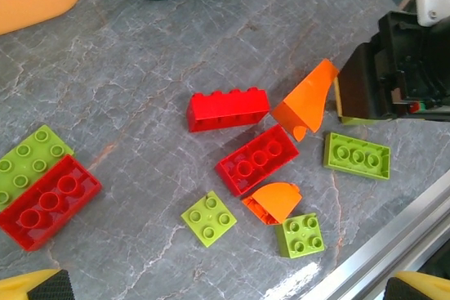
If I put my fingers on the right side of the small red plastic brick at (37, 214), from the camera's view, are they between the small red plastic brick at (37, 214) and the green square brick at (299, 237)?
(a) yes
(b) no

(a) yes

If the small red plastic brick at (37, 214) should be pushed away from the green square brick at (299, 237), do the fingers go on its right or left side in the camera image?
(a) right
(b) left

(a) right

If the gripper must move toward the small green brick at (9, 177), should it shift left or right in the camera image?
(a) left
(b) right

(a) left

